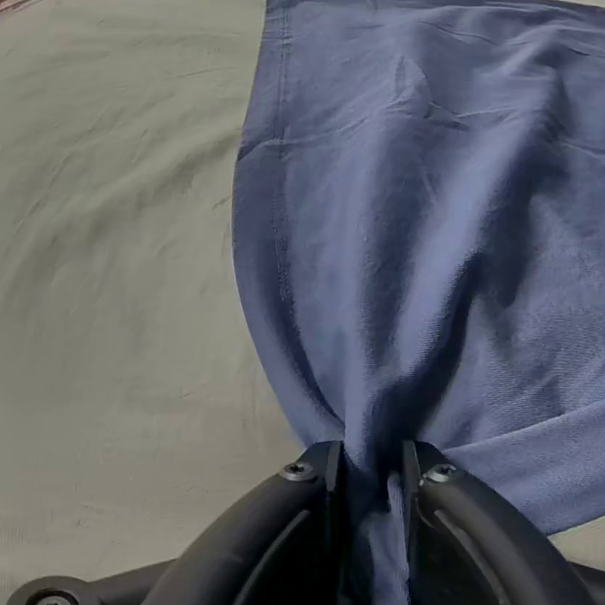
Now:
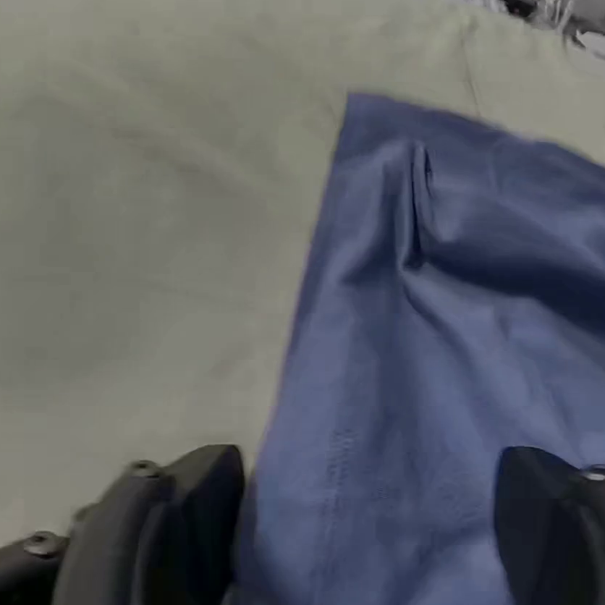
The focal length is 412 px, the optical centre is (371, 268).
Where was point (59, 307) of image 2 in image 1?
[136, 83]
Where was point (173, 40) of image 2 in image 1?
[145, 3]
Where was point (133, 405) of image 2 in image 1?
[187, 88]
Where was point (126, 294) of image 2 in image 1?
[172, 68]
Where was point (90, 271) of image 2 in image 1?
[149, 70]
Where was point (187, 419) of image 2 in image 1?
[216, 83]
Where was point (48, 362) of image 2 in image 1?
[136, 96]
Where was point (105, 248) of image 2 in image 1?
[154, 63]
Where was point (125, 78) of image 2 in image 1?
[126, 23]
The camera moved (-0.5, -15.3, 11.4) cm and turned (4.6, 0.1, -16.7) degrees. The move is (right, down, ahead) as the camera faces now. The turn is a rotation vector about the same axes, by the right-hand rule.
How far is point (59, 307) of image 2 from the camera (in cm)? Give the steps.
Same point in image 1: (136, 83)
Lens distortion: too large to triangulate
Depth by eye: about 11.6 cm
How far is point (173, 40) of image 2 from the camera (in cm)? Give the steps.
Same point in image 1: (145, 3)
Lens distortion: too large to triangulate
Depth by eye: about 27.7 cm
